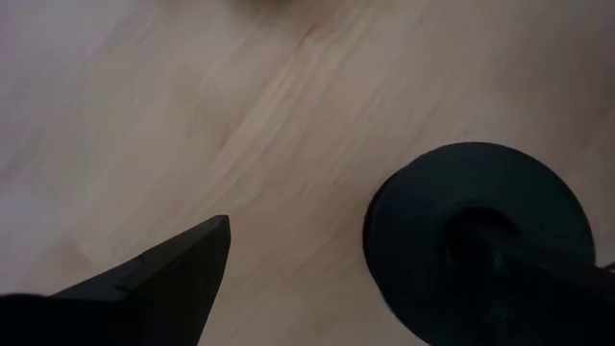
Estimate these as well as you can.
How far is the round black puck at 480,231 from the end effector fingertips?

4.4 cm

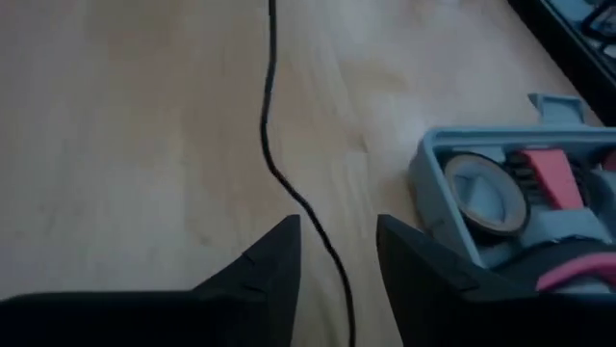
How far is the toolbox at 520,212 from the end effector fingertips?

8.7 cm

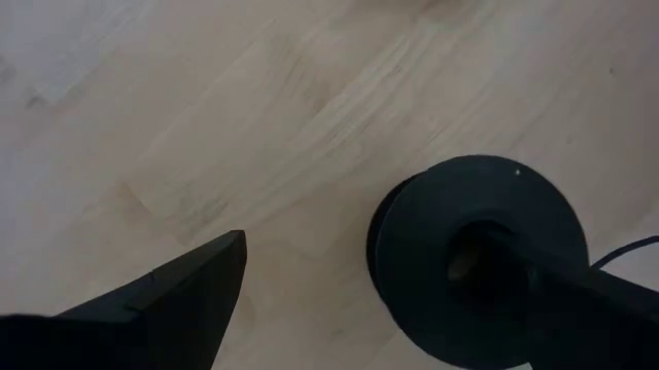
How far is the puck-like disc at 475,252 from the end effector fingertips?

3.6 cm

